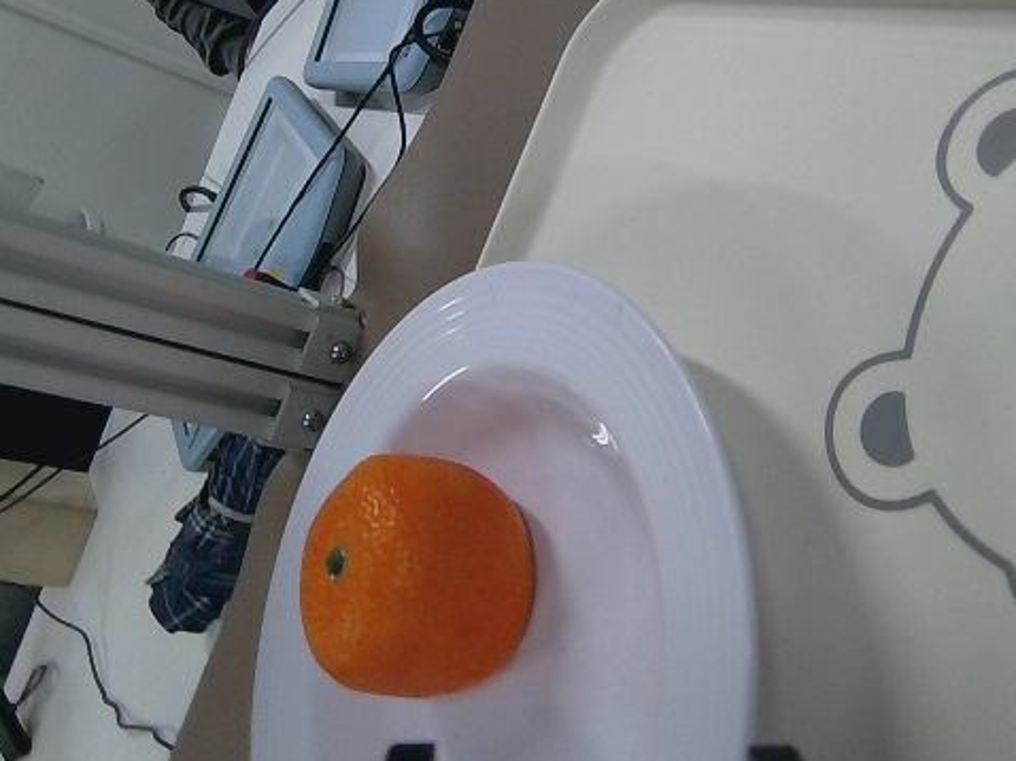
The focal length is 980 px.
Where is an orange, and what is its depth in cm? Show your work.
Pixel: (417, 557)
Opposite edges: (416, 455), (416, 696)
Apparent span = 696 - 455 = 241 px
Actual span: about 5.9 cm
Distance from the camera = focal length * actual span / apparent span = 980 * 5.9 / 241 = 24.0 cm
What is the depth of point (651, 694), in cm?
22.1
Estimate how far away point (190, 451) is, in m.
0.80
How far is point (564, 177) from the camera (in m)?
0.35
